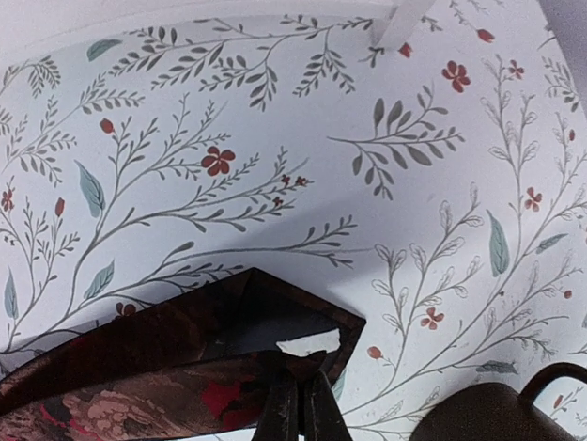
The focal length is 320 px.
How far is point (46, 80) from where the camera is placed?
13.7cm

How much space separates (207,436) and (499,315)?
0.567 ft

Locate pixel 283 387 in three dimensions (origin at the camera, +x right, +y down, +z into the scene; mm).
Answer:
(-3, 46, 80)

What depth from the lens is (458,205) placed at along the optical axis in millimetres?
142

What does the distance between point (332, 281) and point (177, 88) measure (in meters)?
0.117

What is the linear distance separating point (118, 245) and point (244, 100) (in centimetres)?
9.2

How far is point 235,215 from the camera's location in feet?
0.463

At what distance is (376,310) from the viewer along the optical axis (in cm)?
14.3

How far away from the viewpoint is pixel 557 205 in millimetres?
143

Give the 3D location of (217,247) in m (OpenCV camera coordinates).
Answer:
(-0.034, 0.012, 0.141)

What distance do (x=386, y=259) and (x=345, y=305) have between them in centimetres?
2.8

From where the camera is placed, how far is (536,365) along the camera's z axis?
0.479 ft

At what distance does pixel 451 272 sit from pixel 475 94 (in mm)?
93

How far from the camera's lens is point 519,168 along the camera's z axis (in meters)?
0.142

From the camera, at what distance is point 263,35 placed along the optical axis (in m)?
0.139

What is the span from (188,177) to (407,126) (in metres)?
0.105

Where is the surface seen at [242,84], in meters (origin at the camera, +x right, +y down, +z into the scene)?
(-0.024, -0.063, 0.139)

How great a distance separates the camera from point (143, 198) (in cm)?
14.0
